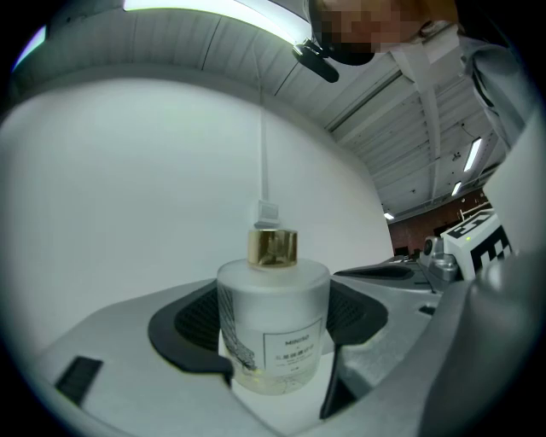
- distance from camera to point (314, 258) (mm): 553
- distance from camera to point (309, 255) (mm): 542
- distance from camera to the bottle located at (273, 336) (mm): 53
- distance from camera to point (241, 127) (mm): 568
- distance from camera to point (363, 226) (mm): 956
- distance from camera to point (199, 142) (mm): 426
